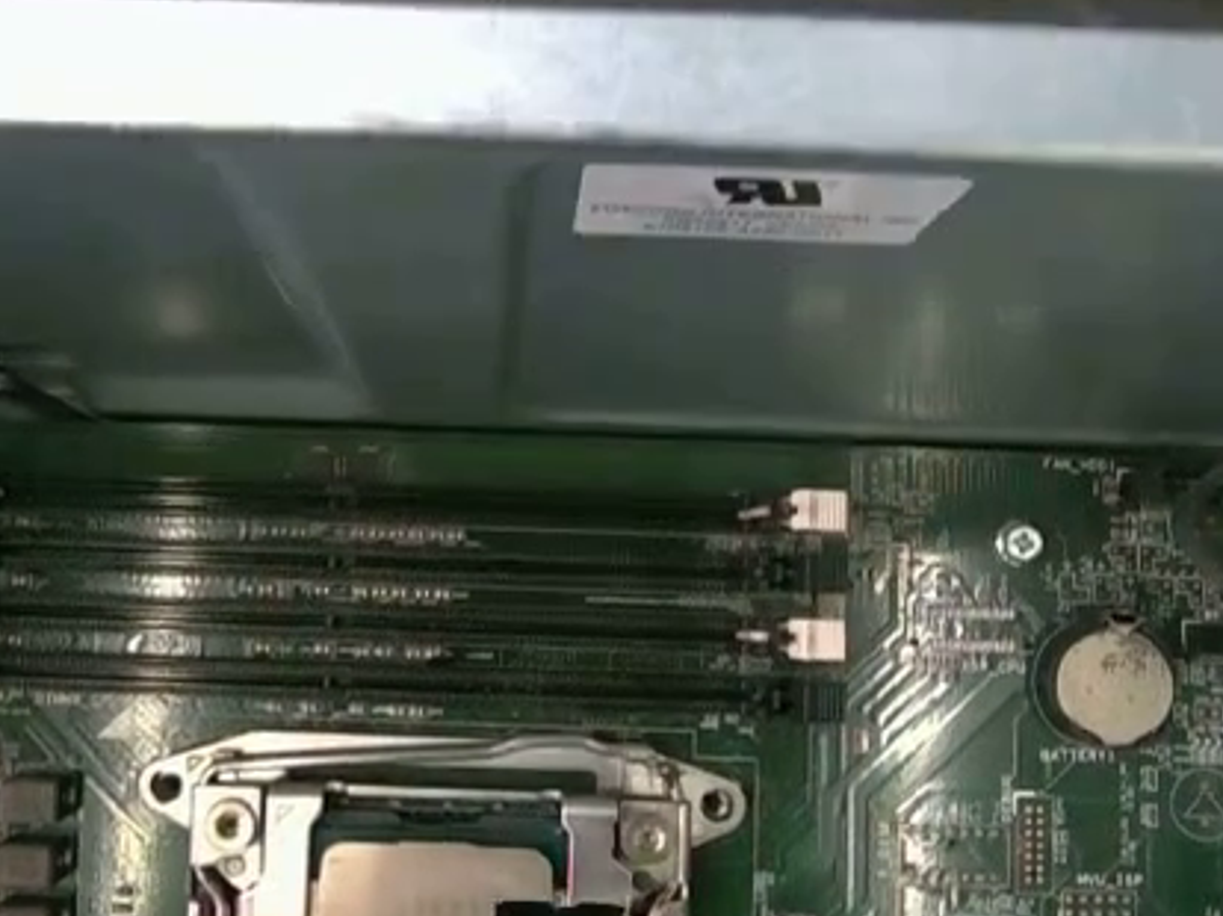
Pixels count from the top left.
Is the coin battery wider than a width of 0.012 metres?
yep
Horizontal centring check: should the coin battery move left or right, with the camera held still?
left
